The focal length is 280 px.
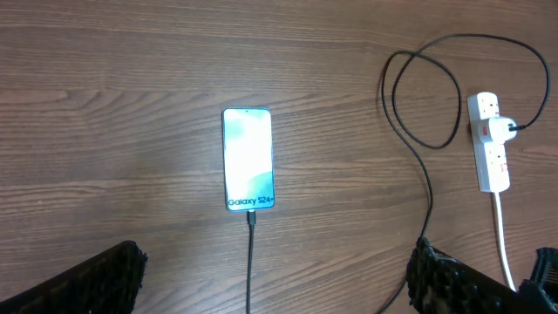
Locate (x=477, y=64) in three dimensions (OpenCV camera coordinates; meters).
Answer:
(0.439, -0.208, 0.622)

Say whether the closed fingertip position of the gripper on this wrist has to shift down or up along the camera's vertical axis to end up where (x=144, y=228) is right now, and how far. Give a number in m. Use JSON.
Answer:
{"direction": "down", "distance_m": 0.067}

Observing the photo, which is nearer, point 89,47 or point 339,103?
point 89,47

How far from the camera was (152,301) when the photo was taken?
1.296 ft

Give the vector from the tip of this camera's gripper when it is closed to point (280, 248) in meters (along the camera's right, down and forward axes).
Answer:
(0.002, 0.112, 0.361)

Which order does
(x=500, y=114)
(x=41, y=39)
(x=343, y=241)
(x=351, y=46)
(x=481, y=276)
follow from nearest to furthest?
(x=481, y=276), (x=41, y=39), (x=343, y=241), (x=351, y=46), (x=500, y=114)

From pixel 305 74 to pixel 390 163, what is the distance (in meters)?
0.23

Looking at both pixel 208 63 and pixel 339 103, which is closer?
pixel 208 63

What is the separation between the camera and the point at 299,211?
1.543 ft

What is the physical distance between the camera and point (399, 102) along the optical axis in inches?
21.64

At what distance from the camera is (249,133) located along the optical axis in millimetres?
447

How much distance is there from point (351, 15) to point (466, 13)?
0.978 feet

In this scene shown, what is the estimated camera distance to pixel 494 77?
0.64m

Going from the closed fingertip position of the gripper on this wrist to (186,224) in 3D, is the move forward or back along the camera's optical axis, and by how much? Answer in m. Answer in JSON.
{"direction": "forward", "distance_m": 0.321}

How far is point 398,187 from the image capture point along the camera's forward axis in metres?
0.53

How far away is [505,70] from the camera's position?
2.127 feet

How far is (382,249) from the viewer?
1.684ft

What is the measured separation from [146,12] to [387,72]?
430 millimetres

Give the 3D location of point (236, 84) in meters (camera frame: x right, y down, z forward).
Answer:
(-0.069, -0.118, 0.455)

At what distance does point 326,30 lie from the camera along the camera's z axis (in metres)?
0.51

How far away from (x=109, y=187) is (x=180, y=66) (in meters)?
0.20

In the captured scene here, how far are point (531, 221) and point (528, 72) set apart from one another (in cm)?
35.3

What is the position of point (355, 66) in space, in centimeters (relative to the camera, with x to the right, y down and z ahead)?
(14.0, -16.9, 52.5)

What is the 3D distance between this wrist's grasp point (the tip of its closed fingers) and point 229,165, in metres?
0.35

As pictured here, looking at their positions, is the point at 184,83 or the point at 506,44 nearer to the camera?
the point at 184,83

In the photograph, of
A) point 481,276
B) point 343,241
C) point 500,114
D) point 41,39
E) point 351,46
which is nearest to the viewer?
point 481,276

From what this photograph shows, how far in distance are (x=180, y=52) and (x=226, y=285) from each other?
0.36 metres
